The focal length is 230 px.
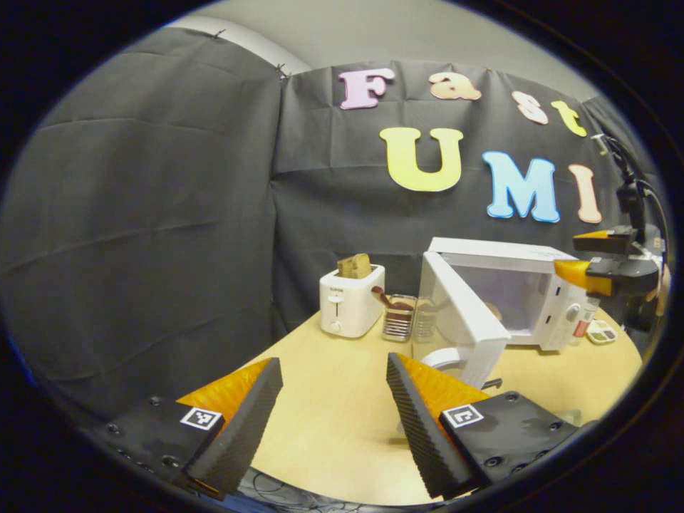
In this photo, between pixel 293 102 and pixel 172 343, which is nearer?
pixel 172 343

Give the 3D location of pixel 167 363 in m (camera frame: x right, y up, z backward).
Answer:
(-0.551, -0.384, -0.483)

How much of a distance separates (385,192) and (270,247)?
1.813 feet

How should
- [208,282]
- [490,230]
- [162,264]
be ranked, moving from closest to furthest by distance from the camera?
[162,264], [208,282], [490,230]

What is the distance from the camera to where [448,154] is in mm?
791

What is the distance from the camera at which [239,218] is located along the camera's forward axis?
0.776 meters

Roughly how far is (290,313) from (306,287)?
7.59 inches

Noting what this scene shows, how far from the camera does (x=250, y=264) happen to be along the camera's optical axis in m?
0.838

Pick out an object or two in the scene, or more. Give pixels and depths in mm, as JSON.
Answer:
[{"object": "wooden table", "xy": [333, 427], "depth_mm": 269}, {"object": "small rack", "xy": [400, 324], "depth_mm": 555}]

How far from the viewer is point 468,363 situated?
149 mm

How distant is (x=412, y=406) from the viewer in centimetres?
7.9

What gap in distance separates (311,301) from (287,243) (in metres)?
0.319

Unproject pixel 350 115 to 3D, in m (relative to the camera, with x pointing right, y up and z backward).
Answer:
(0.046, 0.748, -0.871)

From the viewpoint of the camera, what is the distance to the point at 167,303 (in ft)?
1.707

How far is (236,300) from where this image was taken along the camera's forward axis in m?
0.774

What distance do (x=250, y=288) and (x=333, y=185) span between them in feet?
1.941

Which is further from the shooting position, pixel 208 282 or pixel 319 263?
pixel 319 263

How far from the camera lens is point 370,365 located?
0.455 meters
